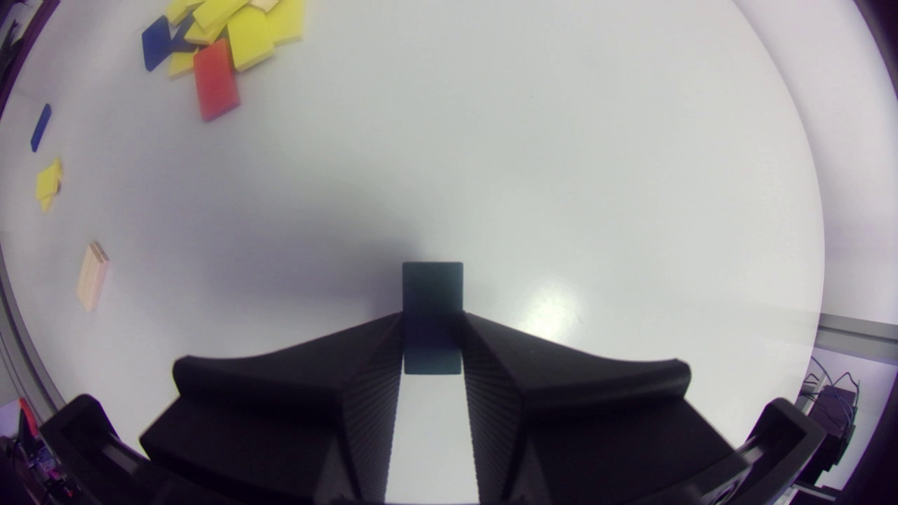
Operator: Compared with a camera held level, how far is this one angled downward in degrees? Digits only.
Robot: 79
